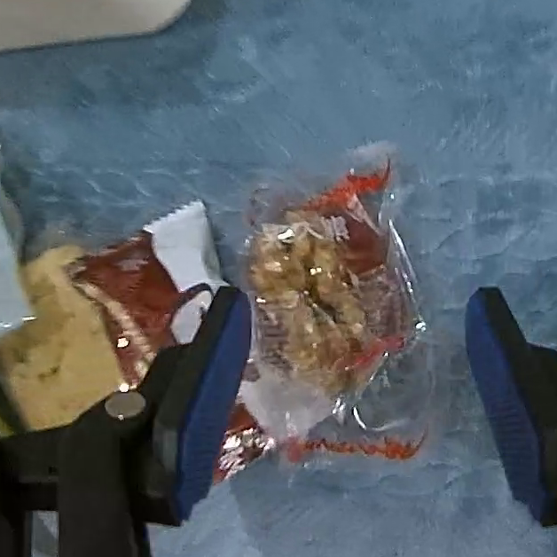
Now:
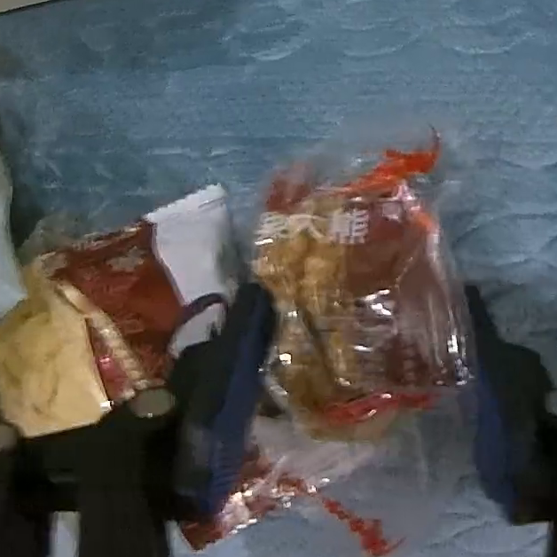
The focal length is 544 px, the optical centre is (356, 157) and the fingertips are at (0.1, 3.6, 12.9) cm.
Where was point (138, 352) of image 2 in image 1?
[147, 331]
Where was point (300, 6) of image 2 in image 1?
[256, 60]
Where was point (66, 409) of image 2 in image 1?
[72, 378]
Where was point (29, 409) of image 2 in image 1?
[34, 378]
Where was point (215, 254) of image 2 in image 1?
[201, 254]
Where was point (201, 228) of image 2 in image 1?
[189, 235]
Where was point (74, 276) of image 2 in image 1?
[91, 276]
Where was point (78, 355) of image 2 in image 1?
[90, 332]
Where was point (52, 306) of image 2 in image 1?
[66, 295]
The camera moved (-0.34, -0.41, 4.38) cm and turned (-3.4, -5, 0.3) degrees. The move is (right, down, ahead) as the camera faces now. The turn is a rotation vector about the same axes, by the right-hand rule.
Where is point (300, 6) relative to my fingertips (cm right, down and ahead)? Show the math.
Match in image 1: (256, 60)
Lens distortion: too large to triangulate
Depth by eye ~ 14.3 cm
Right of the camera = (x - centre x) * depth / focal length = (300 - 356) * 14.3 / 544 = -1.5 cm
Down from the camera = (y - centre y) * depth / focal length = (6 - 157) * 14.3 / 544 = -4.0 cm
Offset = (right, down, depth) - fingertips = (-1.5, -4.0, 14.3) - (0.1, 3.6, 12.9) = (-1.6, -7.6, 1.4) cm
Is that point where the fingertips would close? no
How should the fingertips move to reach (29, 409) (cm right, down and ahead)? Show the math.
Match in image 1: (34, 378)
Lens distortion: too large to triangulate
Depth by eye ~ 12.4 cm
Right of the camera ~ -9.5 cm
Down from the camera ~ 7.3 cm
Offset = (right, down, depth) - fingertips = (-9.5, 7.3, 12.4) - (0.1, 3.6, 12.9) = (-9.6, 3.7, -0.5) cm
Is that point where the fingertips would close? no
